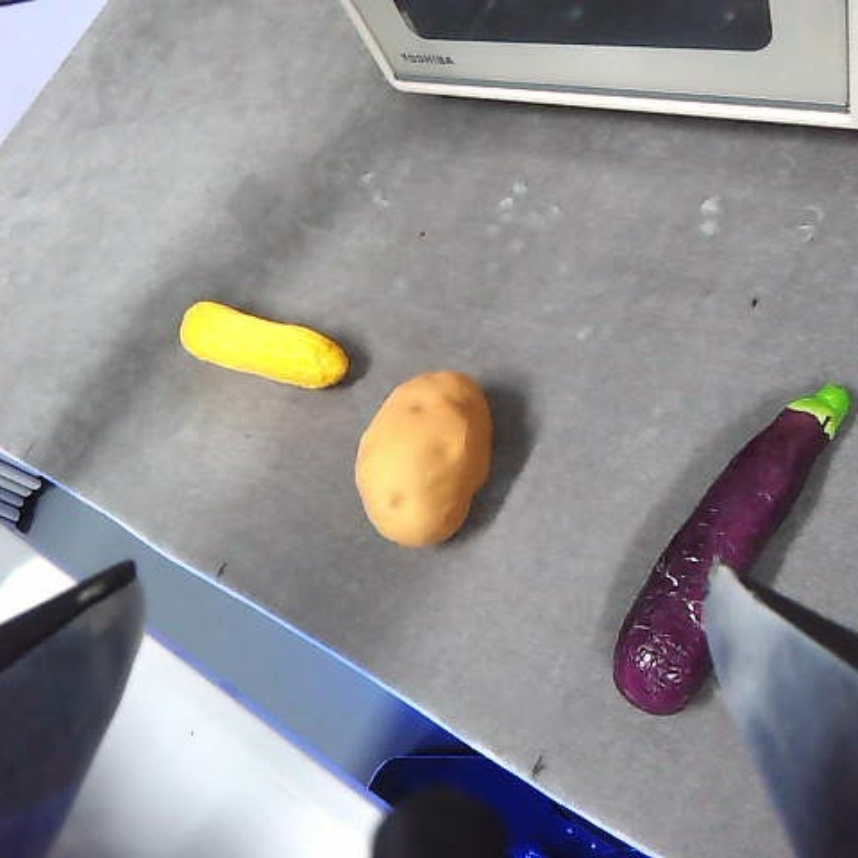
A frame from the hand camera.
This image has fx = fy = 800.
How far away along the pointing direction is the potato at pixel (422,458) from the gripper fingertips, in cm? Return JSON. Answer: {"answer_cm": 23.8}
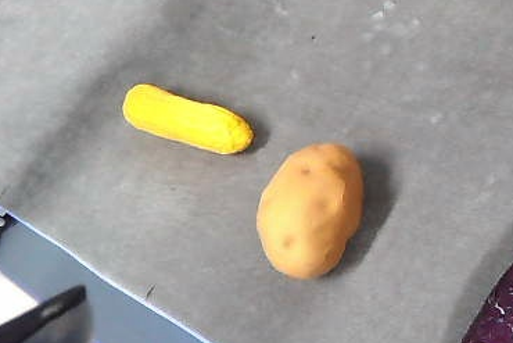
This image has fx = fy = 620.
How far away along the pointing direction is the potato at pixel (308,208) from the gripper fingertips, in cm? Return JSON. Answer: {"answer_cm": 23.9}
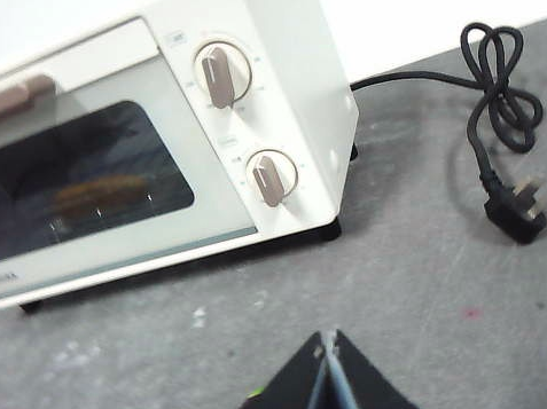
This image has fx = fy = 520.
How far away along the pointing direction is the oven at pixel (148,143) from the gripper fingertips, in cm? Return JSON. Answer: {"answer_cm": 24.6}
